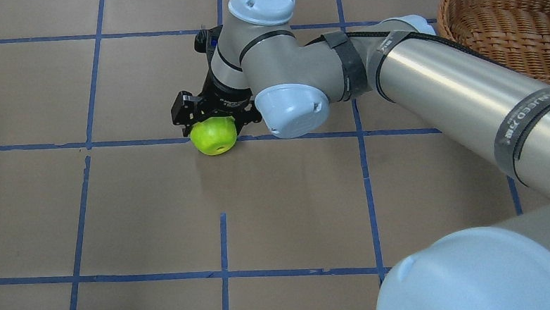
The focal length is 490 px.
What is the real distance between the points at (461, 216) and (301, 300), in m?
0.300
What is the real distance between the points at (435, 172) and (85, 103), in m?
0.640
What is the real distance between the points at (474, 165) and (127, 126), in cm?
61.0
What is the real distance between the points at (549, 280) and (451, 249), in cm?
4.3
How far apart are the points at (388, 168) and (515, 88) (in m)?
0.471
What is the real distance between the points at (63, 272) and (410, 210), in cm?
57.9
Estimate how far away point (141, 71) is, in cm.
95.3
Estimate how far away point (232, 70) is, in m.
0.664
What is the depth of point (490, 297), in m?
0.207
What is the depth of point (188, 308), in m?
0.769
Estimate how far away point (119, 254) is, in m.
0.806
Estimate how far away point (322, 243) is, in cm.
79.8
